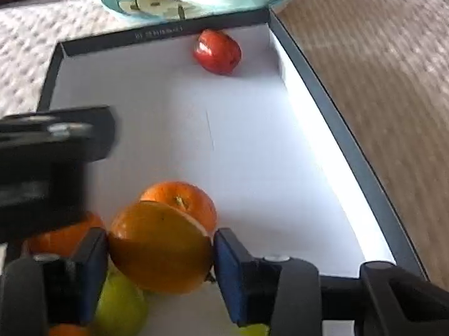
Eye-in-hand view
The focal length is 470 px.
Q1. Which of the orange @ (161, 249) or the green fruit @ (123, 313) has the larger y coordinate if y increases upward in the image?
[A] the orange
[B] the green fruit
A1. A

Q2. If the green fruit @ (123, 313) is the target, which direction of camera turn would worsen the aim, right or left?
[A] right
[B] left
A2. A

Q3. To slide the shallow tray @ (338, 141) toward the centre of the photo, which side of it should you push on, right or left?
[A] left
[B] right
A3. B

